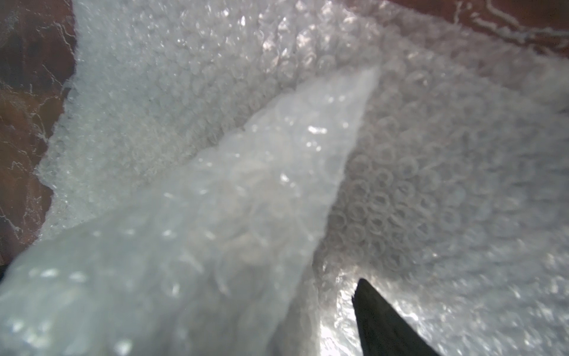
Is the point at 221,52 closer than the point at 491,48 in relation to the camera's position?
No

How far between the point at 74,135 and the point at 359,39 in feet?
0.83

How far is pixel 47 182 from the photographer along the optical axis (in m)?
0.22

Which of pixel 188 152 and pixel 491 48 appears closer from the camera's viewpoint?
pixel 491 48

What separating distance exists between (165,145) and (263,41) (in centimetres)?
9.6

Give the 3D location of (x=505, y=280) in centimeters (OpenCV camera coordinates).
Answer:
(10.2, 4.4, 9.0)

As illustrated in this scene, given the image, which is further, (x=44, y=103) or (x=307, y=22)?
(x=44, y=103)

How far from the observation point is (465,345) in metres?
0.10

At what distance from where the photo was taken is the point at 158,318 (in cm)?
11.3

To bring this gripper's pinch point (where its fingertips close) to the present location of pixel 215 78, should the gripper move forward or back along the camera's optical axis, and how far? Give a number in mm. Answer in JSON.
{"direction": "forward", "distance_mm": 27}

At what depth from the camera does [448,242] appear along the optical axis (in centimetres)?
9.6

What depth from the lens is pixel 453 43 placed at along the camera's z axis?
85 millimetres

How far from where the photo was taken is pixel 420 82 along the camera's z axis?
91 mm

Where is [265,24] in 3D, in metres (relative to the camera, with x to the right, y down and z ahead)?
(-0.007, -0.075, 0.107)

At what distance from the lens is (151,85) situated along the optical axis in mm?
142

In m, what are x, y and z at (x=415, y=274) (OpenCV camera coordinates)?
(0.070, 0.047, 0.103)

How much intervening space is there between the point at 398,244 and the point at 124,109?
0.21m

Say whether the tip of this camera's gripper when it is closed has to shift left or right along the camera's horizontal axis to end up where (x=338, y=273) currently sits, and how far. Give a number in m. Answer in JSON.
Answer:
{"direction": "right", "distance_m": 0.034}

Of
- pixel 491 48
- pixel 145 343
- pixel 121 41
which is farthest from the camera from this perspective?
pixel 121 41

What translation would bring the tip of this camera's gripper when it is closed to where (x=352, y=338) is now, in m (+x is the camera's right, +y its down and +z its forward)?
(0.042, 0.039, 0.023)

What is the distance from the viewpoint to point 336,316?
0.12m

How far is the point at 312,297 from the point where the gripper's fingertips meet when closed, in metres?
0.04

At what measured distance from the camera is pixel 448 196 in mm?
93

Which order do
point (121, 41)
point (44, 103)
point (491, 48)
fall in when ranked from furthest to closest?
point (44, 103)
point (121, 41)
point (491, 48)

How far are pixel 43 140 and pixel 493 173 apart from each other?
1.199ft

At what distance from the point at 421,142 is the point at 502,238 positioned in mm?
52

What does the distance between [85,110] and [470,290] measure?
0.971ft
